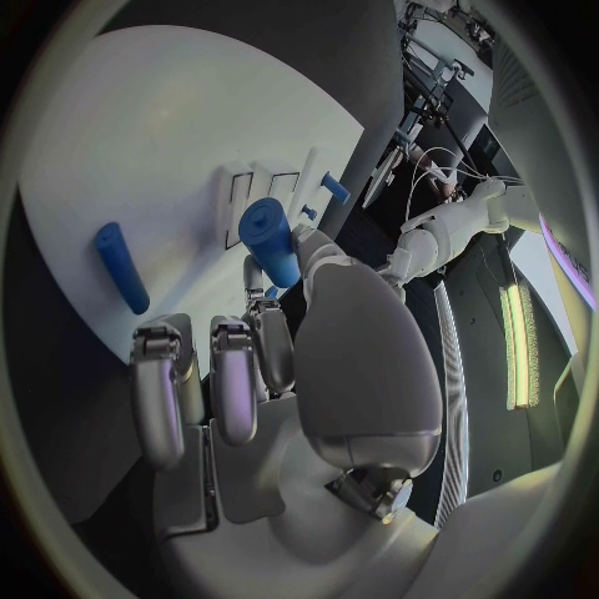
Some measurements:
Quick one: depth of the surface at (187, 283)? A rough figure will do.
13 cm
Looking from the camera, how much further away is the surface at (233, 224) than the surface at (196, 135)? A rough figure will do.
6 cm
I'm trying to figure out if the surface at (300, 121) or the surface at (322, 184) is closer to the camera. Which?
The surface at (300, 121)
